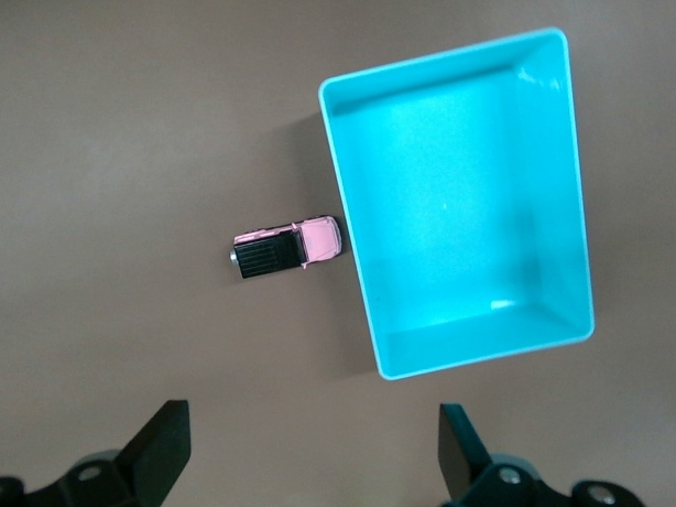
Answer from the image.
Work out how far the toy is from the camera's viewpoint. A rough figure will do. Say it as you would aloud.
Fifty centimetres
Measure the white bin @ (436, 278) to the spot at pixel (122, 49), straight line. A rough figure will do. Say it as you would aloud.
No white bin in this image
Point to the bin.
(553, 178)
